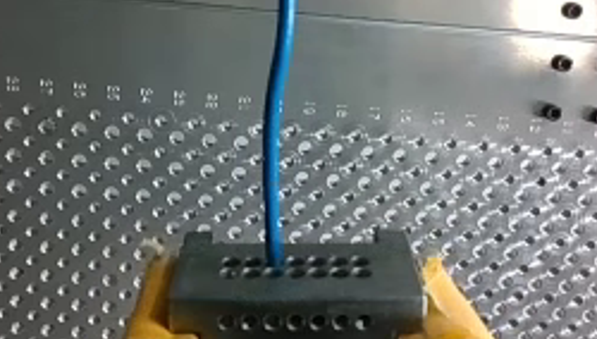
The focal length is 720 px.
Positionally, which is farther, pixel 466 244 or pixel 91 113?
pixel 466 244

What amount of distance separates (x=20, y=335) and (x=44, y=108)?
159 mm

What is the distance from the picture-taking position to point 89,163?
44.7cm

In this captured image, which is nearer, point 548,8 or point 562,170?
point 548,8

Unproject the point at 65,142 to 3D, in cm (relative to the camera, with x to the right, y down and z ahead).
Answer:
(-14.5, -1.7, 44.6)

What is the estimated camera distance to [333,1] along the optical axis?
42.2 cm

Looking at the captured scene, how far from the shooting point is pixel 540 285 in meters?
0.48

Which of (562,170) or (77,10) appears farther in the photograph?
(562,170)

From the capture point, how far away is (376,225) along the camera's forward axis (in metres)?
0.46

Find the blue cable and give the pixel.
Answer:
(278, 91)

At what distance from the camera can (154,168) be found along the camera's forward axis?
450mm

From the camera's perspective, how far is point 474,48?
1.419ft

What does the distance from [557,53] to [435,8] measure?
0.259ft

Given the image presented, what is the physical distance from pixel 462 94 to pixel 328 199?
0.343ft

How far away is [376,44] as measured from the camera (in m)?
0.43

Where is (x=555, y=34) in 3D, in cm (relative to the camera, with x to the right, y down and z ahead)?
(15.2, -8.0, 43.2)

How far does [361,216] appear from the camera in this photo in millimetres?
464

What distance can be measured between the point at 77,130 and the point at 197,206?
88 mm
